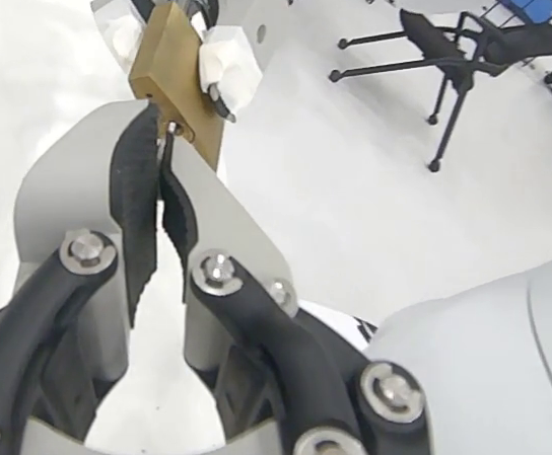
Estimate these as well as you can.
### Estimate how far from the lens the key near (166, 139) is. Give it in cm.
Depth: 12 cm.

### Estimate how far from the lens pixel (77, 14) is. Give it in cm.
Depth: 42 cm.

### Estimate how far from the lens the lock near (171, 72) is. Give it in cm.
Depth: 13 cm.

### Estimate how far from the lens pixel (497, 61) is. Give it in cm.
Depth: 226 cm.

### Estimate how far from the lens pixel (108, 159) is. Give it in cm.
Depth: 9 cm.

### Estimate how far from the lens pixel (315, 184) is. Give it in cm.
Depth: 176 cm.

